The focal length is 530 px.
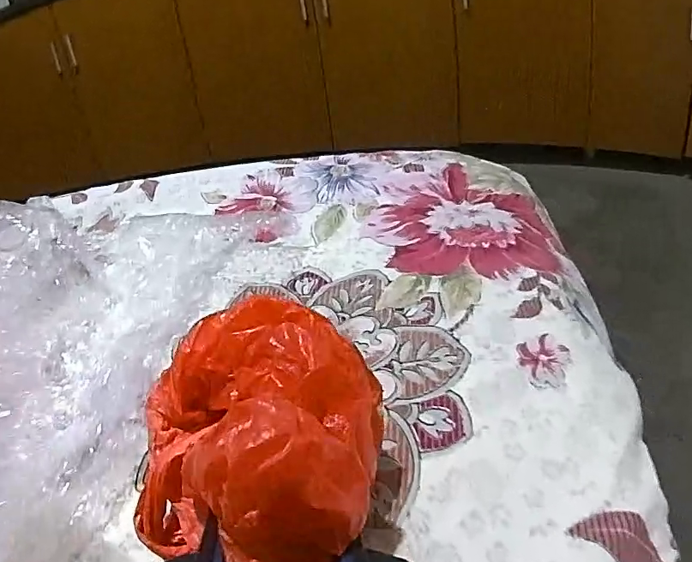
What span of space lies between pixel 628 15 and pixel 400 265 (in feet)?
5.082

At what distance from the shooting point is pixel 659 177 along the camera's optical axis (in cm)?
155.4

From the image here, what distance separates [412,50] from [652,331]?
0.969 meters

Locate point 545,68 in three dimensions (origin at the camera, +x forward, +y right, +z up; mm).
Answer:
(1415, 600, 652)

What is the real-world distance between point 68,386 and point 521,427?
0.631 ft

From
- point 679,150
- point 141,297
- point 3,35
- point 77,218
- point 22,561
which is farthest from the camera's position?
point 679,150

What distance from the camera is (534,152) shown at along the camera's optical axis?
1612mm

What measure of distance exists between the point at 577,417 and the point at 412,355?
70 millimetres

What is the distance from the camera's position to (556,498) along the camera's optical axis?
15.0 cm

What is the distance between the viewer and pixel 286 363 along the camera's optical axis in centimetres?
12.7

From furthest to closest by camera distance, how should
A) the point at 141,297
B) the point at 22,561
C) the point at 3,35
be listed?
the point at 3,35
the point at 141,297
the point at 22,561

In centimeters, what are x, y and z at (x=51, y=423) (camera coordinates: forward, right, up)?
(19.4, -12.5, -5.7)

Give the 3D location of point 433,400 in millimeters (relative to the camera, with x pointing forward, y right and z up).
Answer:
(190, 33, -43)

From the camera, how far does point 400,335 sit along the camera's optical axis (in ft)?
0.729

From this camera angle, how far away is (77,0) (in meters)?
1.281

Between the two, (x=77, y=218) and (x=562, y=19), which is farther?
(x=562, y=19)

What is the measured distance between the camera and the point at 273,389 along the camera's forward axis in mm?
118

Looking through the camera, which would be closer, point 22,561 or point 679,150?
point 22,561

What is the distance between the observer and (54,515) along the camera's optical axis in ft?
0.513

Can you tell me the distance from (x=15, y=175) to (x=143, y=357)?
1.778 meters

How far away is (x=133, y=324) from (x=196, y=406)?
13.2cm

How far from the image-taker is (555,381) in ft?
0.631

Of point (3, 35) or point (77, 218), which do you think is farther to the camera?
point (3, 35)
